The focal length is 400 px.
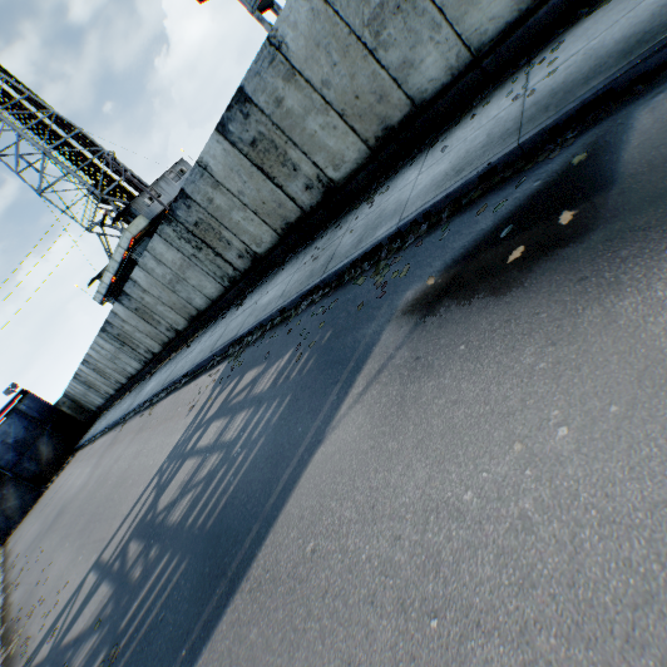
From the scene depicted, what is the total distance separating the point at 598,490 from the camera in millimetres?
1931

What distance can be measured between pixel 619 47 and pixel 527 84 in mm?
1389

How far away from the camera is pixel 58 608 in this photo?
7.33 m

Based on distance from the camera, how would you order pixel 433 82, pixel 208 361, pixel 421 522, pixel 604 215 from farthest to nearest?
pixel 208 361
pixel 433 82
pixel 604 215
pixel 421 522

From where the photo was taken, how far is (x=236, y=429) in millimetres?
6212

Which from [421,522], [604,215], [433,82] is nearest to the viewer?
[421,522]

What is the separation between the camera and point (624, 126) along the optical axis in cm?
360

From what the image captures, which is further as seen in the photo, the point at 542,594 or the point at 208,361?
the point at 208,361

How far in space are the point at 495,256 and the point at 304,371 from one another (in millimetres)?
2925

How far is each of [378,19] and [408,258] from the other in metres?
4.37

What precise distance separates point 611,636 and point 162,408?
13.2 metres

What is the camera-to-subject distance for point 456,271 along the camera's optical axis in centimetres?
419

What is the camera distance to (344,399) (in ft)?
14.0

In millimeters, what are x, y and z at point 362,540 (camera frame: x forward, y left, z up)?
(2814, -196, -1433)

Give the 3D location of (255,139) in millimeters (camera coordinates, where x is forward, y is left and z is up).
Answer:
(8970, 1802, 4407)

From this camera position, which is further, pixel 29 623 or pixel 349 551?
pixel 29 623

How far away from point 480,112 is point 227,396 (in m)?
6.62

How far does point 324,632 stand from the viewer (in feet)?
8.44

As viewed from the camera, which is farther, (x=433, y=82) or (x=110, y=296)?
(x=110, y=296)

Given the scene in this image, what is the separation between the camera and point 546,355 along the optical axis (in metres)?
2.65

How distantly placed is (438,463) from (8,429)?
126ft

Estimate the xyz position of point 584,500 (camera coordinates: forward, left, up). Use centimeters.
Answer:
(195, -117, -78)

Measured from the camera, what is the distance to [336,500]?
3.30 m
